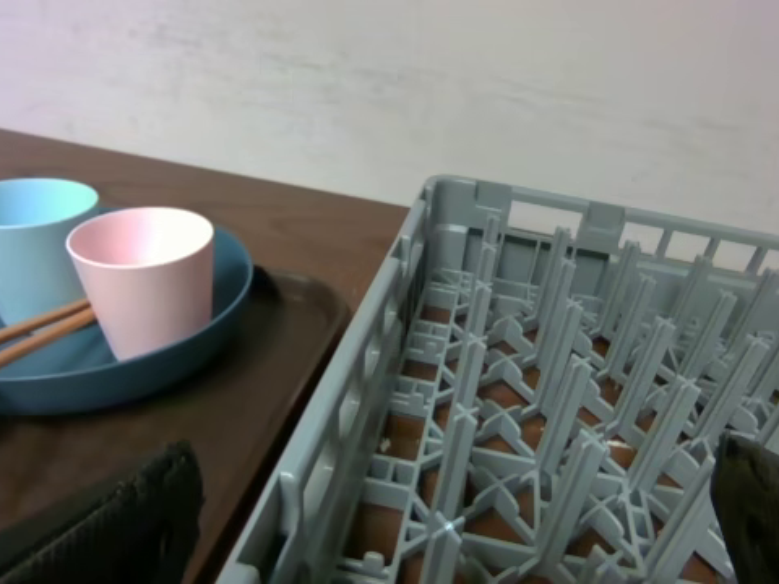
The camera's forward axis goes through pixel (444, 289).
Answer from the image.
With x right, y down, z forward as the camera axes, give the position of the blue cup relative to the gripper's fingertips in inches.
-9.7, -2.3, 7.6

